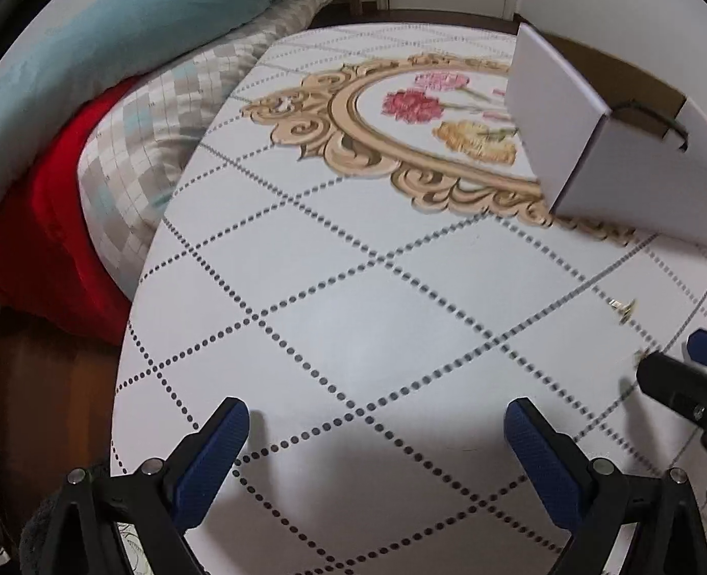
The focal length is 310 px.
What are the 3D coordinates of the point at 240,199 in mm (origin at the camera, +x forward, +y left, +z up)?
(171, 67, 52)

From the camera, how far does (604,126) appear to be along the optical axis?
0.084 metres

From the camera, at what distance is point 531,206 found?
0.147m

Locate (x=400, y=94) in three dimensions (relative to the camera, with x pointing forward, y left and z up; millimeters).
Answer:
(203, -33, 147)

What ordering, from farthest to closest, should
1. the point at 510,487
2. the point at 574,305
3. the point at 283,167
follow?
the point at 283,167 > the point at 574,305 > the point at 510,487

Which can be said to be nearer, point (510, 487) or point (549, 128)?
point (510, 487)

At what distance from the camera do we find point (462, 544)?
0.282 ft

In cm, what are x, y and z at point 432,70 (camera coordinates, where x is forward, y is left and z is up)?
(21.9, -6.4, 19.1)

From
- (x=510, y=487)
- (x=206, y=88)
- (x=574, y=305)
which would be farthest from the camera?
(x=206, y=88)

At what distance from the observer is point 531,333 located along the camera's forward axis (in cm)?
11.9

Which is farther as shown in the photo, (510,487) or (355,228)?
(355,228)

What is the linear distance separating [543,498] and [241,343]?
0.434 ft

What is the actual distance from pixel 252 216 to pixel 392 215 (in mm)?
76

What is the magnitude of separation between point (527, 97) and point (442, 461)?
0.687ft

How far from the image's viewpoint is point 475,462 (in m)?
0.101

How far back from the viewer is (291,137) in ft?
0.628

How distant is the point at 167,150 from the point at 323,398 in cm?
26.0

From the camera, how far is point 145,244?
0.722 ft

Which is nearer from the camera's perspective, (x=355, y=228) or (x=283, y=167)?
(x=355, y=228)

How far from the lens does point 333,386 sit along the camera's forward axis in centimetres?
12.1

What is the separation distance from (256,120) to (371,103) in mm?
87

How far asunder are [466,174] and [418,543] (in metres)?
0.182

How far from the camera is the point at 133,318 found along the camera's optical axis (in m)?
0.147
